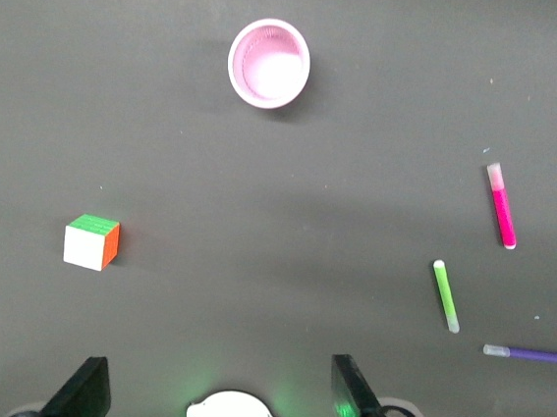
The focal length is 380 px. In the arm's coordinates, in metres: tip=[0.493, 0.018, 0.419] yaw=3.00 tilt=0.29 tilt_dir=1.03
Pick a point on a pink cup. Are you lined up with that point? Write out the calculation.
Pink cup: at (269, 56)
Spot straight below the gripper: (270, 180)
Error right in the picture ≈ -0.001 m
Error up in the picture ≈ 0.165 m
Picture right, in the arm's axes = (cos(yaw), sin(yaw)) = (cos(3.00), sin(3.00)) = (-0.990, 0.141)
Picture up, in the arm's axes = (-sin(yaw), cos(yaw)) = (-0.141, -0.990)
Move = error right × picture right + error up × picture up = -0.001 × (-0.990, 0.141) + 0.165 × (-0.141, -0.990) = (-0.022, -0.163) m
Target = tip + move = (0.493, 0.018) + (-0.022, -0.163) = (0.471, -0.145) m
Length of the move = √((-0.022)² + (-0.163)²) = 0.164 m
Lined up (within 0.02 m)? 0.164 ≥ 0.02, so no
